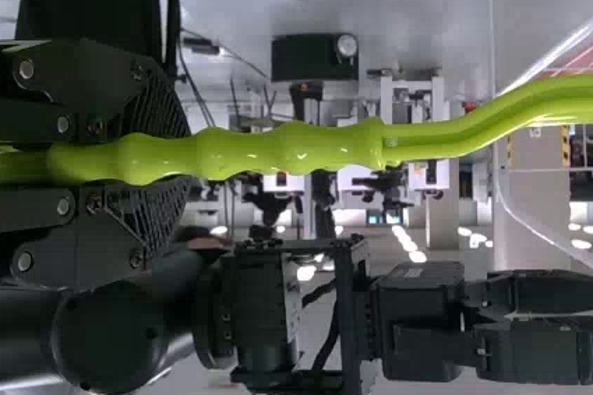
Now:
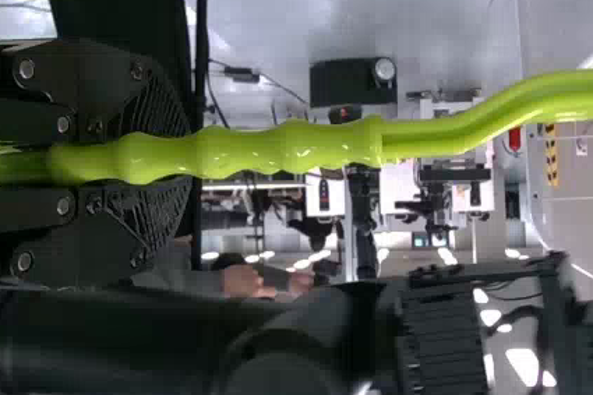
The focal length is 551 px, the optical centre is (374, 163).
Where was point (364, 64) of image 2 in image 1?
[327, 40]
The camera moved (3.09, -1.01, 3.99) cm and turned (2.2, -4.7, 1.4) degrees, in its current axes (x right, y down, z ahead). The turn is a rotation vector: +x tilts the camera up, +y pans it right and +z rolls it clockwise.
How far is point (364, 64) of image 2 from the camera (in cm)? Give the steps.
In image 1: (327, 40)
Lens distortion: small
Without the rotation = (327, 40) rotated by (-2.2, 4.7, -1.4) degrees = (370, 63)
Shift in x = 370 - 364 = 6 px, too small to triangulate
Estimated depth ≈ 336.1 cm
